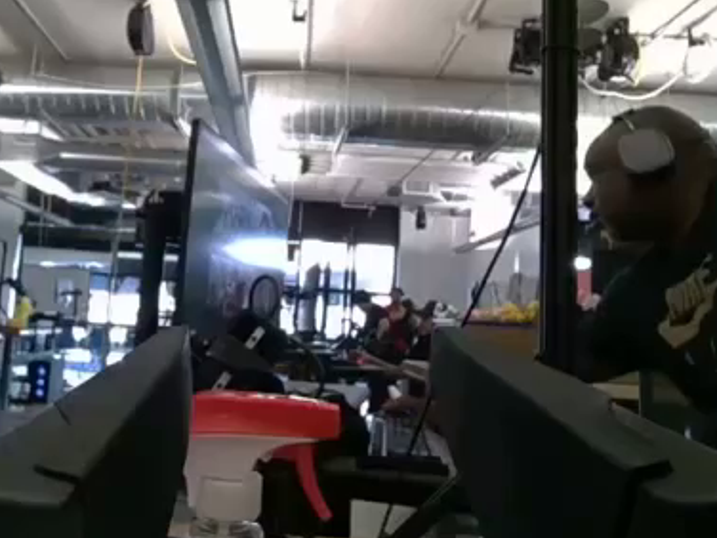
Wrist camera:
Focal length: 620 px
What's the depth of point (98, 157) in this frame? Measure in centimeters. The camera is 507.8 cm from point (98, 157).
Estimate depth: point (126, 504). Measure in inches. About 2.6 in from the camera.
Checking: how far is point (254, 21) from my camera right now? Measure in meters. It's 3.720 m away.
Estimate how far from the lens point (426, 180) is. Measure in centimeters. Close to 548.7 cm.
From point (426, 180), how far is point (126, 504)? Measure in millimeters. About 5511 mm apart.
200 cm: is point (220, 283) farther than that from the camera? No.
